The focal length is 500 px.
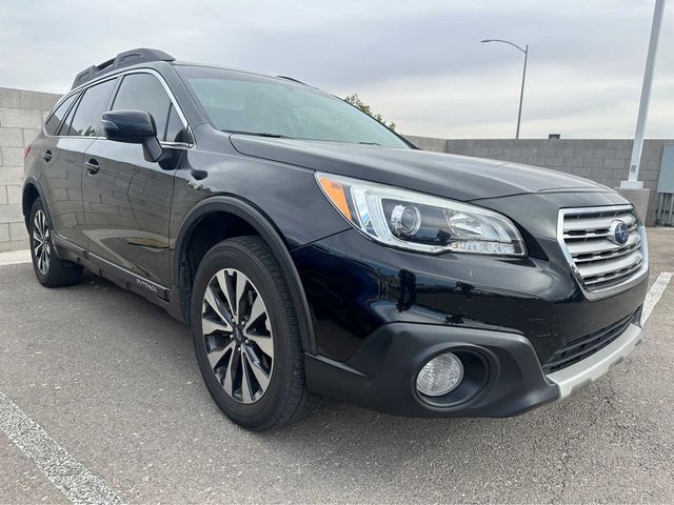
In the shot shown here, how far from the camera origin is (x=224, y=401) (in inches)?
92.7

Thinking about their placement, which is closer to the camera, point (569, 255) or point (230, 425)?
point (569, 255)

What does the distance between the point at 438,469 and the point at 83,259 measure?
9.51ft

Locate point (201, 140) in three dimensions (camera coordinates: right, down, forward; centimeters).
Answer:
(-67, -55, 250)

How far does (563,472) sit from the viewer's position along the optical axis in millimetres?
2047

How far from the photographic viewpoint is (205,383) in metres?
2.50

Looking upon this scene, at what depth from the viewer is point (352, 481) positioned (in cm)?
198

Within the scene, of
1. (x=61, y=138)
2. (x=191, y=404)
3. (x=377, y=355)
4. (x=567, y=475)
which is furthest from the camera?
(x=61, y=138)

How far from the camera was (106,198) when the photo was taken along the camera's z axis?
3.15 m

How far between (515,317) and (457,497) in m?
0.74

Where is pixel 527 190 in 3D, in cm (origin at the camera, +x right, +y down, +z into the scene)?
(73, -24, 193)

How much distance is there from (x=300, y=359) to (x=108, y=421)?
1065 mm

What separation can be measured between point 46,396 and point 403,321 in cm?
198

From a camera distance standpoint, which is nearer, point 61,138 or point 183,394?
point 183,394

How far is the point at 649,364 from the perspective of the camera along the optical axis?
315 centimetres

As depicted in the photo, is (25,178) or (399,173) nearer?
(399,173)

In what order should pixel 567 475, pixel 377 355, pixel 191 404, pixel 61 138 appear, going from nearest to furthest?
pixel 377 355 < pixel 567 475 < pixel 191 404 < pixel 61 138

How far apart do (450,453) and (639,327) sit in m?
1.11

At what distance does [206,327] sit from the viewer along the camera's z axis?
2404mm

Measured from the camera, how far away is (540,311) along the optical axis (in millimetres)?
1734

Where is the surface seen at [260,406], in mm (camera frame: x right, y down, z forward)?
(-323, 653, 2137)

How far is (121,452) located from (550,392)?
1.72 metres

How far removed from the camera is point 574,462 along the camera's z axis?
2121 mm
